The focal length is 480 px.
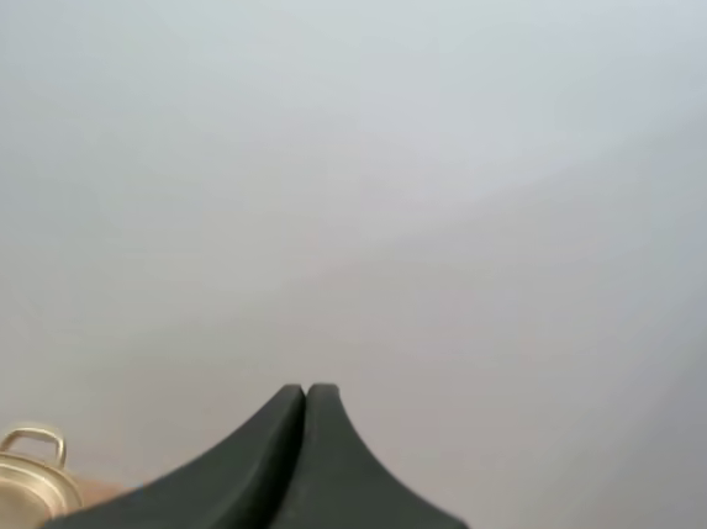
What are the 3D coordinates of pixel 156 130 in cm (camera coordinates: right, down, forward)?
(-19.6, -13.4, 48.0)

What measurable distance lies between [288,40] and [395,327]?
30.2cm

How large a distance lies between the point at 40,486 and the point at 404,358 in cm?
31.2

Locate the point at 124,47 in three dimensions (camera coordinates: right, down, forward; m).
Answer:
(-0.228, -0.216, 0.481)

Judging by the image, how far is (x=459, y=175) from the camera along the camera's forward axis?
466 millimetres

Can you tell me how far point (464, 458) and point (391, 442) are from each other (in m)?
0.074

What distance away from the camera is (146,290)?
0.484 m

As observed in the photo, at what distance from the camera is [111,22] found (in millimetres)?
481

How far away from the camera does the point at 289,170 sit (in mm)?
474

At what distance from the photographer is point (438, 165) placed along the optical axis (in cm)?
46.7

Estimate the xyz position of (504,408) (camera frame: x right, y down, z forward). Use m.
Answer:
(0.149, 0.143, 0.467)

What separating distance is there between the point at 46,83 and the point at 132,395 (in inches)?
12.84

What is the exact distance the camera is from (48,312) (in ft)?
1.607

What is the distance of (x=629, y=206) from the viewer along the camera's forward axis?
459 millimetres

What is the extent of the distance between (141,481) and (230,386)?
0.454 feet

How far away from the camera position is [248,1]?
47.5 cm

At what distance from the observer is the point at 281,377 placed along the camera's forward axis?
0.478 m

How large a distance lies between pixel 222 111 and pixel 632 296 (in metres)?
0.442
